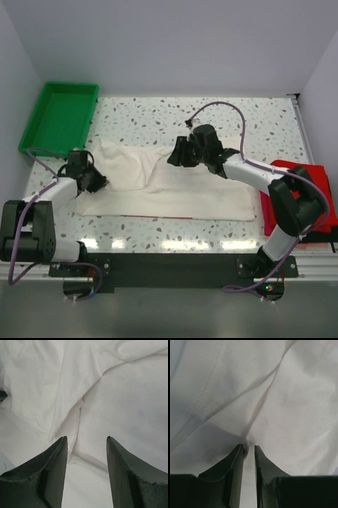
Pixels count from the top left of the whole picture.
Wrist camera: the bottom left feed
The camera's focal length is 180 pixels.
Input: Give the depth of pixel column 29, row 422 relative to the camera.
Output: Its depth is about 333 mm.
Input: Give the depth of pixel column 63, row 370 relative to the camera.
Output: Its depth is about 255 mm.
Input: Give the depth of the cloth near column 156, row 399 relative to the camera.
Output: Its depth is about 205 mm.
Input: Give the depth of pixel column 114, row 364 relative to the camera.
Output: Its depth is about 227 mm.
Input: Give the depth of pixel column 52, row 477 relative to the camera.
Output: Its depth is about 87 mm.
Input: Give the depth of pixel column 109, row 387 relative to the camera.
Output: Its depth is about 237 mm.
